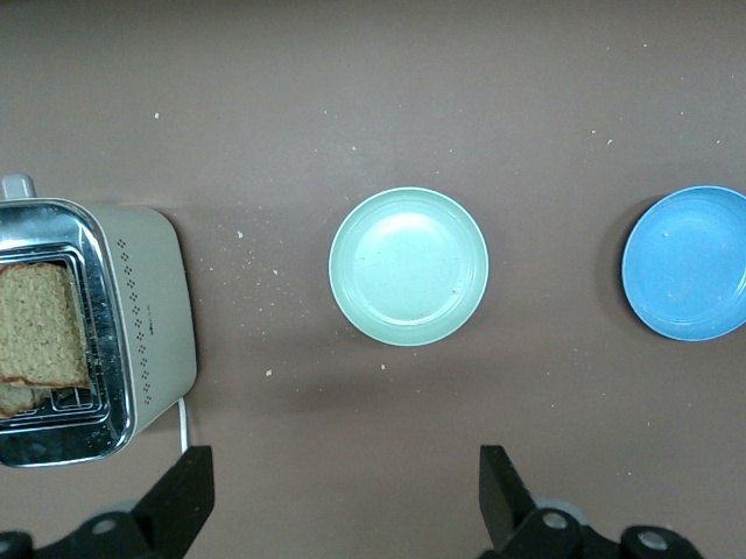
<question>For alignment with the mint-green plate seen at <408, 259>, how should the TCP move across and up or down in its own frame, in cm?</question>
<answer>right 5.0 cm, then up 5.8 cm</answer>
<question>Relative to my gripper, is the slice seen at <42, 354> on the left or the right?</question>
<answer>left</answer>
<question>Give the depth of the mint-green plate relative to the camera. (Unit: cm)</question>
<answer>about 57.8 cm</answer>
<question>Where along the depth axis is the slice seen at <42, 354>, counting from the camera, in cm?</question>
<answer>about 38.7 cm</answer>
